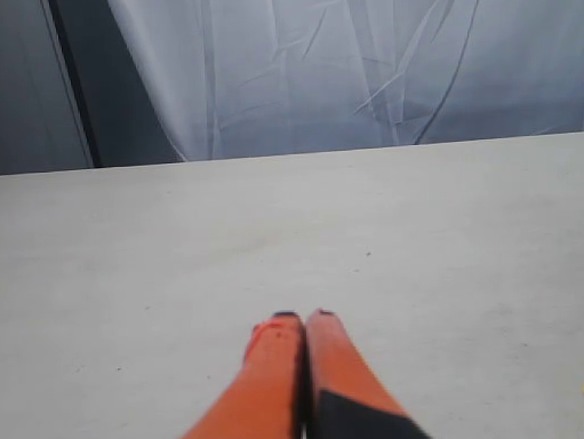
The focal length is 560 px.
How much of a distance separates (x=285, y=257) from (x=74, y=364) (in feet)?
0.61

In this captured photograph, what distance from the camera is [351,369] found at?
0.09 meters

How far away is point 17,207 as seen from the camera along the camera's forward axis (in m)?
0.64

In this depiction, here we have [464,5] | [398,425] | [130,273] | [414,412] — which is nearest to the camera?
[398,425]

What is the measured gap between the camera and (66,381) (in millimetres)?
394

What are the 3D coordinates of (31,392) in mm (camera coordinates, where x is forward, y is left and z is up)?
(387, 175, -116)

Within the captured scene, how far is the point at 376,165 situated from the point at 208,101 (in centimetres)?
25.4

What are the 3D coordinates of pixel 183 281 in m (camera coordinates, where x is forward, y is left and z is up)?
(0.483, 0.092, -0.053)

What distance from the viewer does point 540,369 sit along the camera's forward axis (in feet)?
1.19

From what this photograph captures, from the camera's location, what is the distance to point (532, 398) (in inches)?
13.61

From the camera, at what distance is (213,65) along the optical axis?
29.01 inches

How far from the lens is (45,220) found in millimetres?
605

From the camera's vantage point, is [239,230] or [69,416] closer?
[69,416]

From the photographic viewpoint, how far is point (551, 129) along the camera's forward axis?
2.584 feet

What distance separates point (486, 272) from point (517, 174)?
7.66 inches

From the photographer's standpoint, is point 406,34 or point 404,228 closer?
point 404,228

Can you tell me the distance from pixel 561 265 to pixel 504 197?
0.12m
